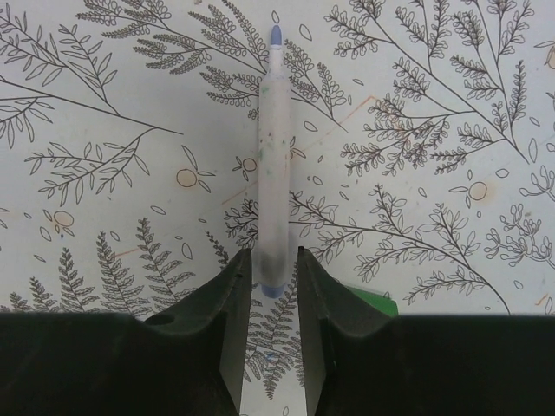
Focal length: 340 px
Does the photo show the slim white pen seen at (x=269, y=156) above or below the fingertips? above
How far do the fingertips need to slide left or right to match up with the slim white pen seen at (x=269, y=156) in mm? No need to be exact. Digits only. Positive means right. -2
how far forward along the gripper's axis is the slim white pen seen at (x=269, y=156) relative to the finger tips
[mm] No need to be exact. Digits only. 26
